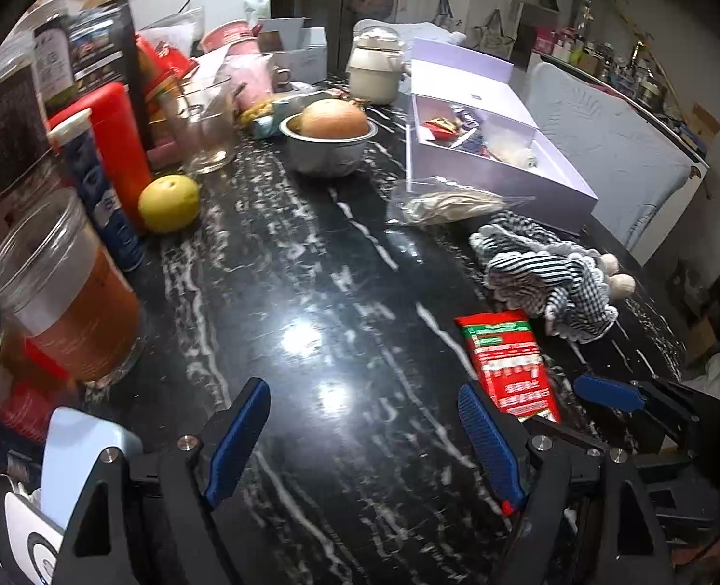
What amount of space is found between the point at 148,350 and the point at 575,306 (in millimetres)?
308

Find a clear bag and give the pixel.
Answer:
(450, 201)

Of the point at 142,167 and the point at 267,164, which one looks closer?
the point at 142,167

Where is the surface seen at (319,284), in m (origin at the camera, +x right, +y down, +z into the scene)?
(-0.029, -0.006, 0.210)

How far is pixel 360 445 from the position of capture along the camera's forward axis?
0.144 m

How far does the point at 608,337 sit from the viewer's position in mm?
200

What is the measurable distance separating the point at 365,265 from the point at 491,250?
0.100m

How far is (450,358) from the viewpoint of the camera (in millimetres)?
181

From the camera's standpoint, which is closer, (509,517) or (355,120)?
(509,517)

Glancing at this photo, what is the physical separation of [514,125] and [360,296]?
419 mm

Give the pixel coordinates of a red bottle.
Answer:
(117, 141)

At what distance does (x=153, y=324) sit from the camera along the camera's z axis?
6.95 inches

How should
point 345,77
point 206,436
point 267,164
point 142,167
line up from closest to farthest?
1. point 206,436
2. point 142,167
3. point 267,164
4. point 345,77

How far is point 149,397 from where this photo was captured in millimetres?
144

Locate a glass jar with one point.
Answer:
[64, 290]

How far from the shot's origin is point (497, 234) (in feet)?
0.687

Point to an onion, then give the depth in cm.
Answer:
(333,119), 24.5 cm

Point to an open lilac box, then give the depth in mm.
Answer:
[498, 170], 252 mm

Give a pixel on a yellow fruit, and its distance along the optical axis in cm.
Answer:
(169, 203), 20.1 cm

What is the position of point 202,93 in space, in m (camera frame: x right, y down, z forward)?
(-0.164, -0.210, 0.225)

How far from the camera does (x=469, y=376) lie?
0.569 ft

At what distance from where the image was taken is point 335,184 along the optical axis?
0.293m

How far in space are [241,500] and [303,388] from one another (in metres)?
0.076
